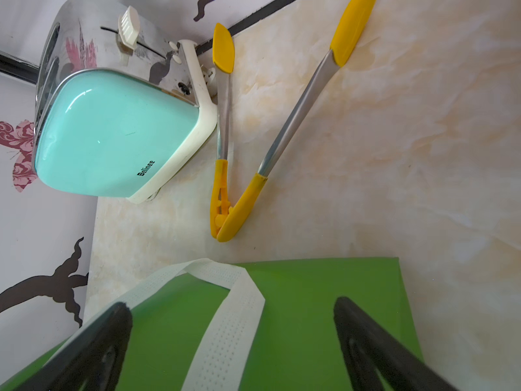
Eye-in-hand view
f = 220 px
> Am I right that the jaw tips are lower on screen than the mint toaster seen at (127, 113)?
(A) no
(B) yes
(B)
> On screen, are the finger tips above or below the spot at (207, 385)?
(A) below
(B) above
(B)
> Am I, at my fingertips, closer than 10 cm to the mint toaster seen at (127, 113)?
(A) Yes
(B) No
(B)
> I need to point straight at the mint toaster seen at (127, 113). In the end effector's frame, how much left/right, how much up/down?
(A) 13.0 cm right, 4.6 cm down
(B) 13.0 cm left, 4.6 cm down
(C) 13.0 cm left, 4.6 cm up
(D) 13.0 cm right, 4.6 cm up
(C)
